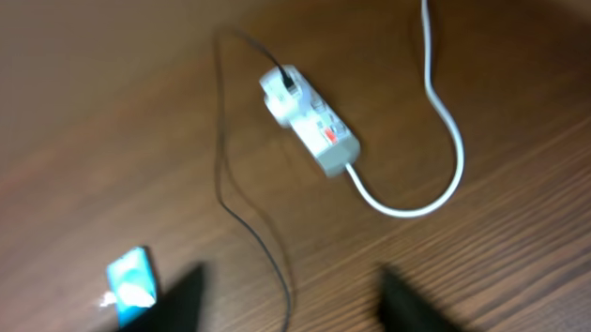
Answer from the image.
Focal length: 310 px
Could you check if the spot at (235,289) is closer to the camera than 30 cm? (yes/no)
no

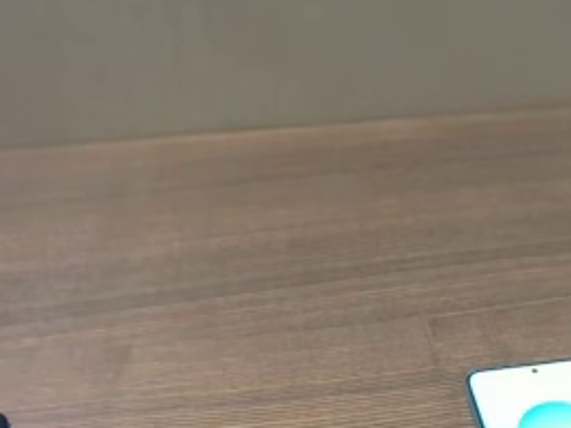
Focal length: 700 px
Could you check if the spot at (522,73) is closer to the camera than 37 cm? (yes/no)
no

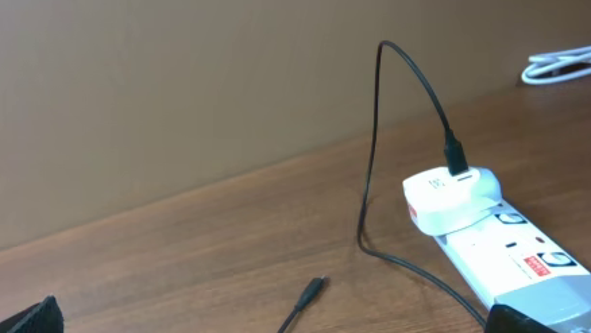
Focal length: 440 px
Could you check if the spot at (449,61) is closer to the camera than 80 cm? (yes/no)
yes

